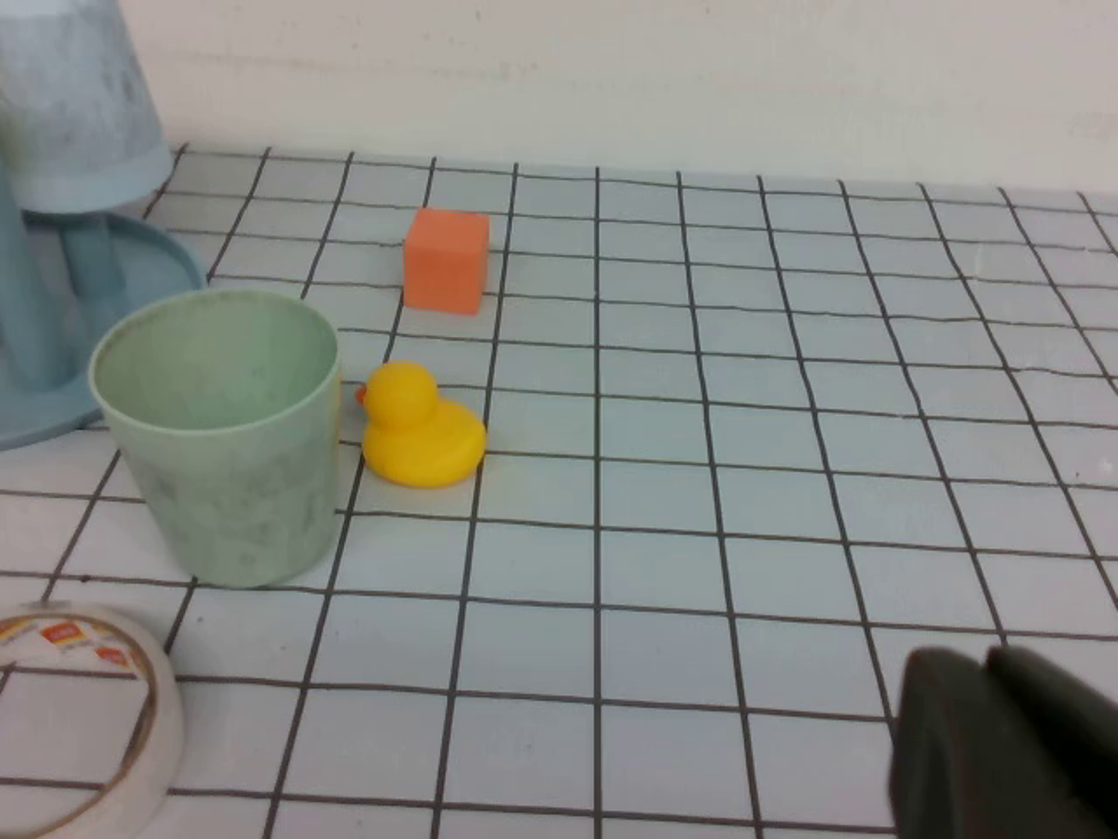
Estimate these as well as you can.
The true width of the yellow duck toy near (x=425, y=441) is 2.1 in.
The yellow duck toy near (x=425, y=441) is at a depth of 16.1 in.
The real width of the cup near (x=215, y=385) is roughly 2.7 in.
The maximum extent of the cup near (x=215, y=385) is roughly 4.0 in.
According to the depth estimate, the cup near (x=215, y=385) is 15.2 in from the camera.
